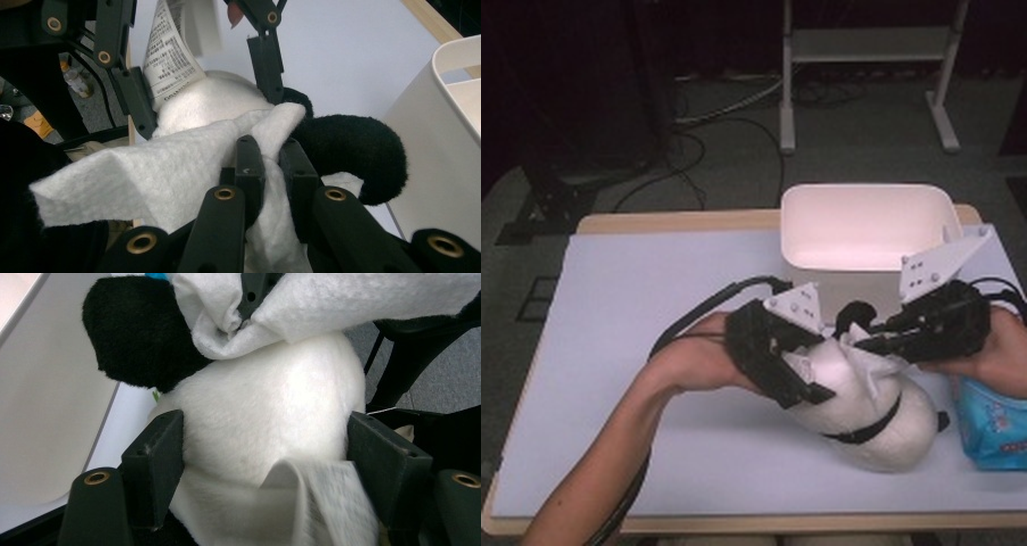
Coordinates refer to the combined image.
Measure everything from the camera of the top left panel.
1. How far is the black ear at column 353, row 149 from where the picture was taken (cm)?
Roughly 9.5 cm.
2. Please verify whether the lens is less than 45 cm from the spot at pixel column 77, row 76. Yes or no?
no
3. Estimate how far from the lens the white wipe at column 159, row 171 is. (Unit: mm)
Close to 93 mm.
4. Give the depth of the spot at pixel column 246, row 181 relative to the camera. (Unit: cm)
About 7.5 cm from the camera.
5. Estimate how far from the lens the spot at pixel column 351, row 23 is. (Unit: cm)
I'd say 43.9 cm.
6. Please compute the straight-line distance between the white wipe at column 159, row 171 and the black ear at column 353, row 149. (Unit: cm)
I get 7.4 cm.
